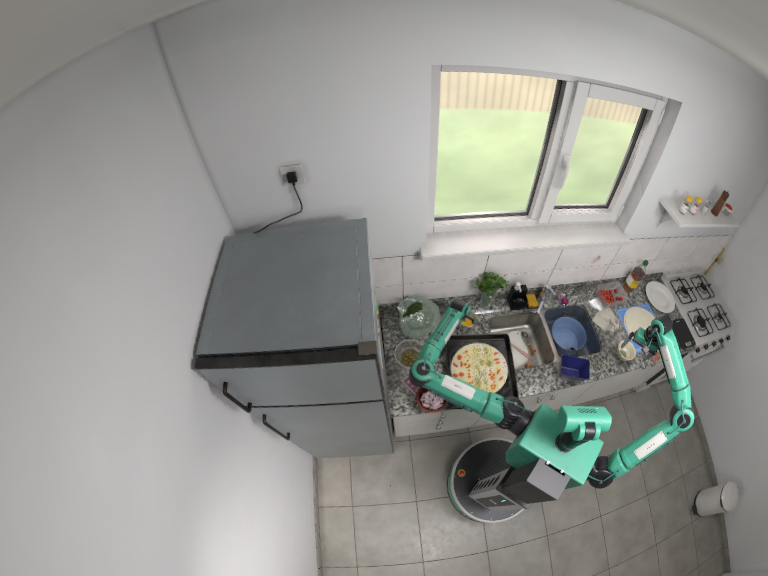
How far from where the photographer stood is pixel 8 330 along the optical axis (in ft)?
0.958

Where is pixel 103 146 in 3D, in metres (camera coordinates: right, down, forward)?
(-0.646, -0.326, 0.535)

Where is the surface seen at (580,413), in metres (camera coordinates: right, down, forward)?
(0.644, 0.412, 0.920)

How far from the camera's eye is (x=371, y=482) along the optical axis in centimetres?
207.4

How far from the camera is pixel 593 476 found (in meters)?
0.998

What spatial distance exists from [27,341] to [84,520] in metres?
0.353

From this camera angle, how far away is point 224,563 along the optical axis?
2.473 feet

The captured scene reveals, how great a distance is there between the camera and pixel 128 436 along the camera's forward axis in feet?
1.824

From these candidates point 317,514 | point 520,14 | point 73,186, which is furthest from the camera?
point 317,514

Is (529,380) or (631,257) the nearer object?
(529,380)

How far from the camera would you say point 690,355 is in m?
1.650

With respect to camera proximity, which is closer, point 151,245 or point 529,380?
point 151,245

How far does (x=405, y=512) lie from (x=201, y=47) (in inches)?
104.04

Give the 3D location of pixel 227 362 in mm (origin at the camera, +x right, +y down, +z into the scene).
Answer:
(-451, 215, 881)

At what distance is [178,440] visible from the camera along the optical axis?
0.749 metres

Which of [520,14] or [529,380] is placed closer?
[520,14]

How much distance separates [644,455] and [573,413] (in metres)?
0.432

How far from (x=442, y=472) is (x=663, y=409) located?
2.073m

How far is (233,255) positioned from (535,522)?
8.084 ft

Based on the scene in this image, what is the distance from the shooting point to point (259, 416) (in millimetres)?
1257

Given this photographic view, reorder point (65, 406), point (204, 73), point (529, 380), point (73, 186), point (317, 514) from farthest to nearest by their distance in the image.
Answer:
point (317, 514) → point (529, 380) → point (204, 73) → point (73, 186) → point (65, 406)

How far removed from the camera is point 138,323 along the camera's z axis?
2.209 feet

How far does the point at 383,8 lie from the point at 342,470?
8.315 ft
